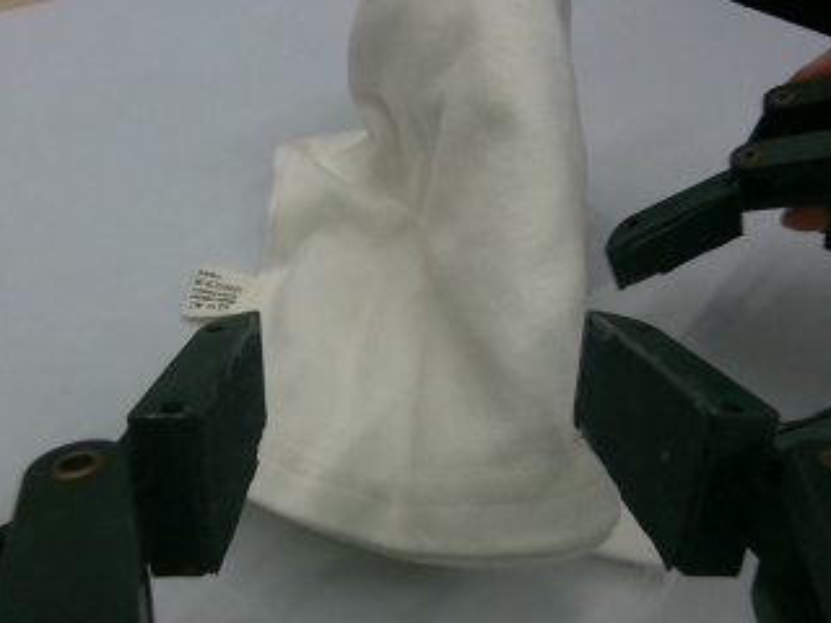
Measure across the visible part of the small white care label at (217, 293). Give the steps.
Physical size ≈ 2.3 cm
Edge pixels: (188, 293), (255, 293)
Size in the image = 255 - 188 = 67 px
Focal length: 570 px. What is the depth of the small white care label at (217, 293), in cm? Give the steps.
Distance from the camera = focal length · physical size / size in the image = 570 · 2.3 / 67 = 19.6 cm
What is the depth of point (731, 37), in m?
0.365
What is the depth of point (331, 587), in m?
0.139
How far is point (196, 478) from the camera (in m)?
0.066
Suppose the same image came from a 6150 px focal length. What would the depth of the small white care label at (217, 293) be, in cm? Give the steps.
Distance from the camera = focal length · physical size / size in the image = 6150 · 2.3 / 67 = 211.1 cm
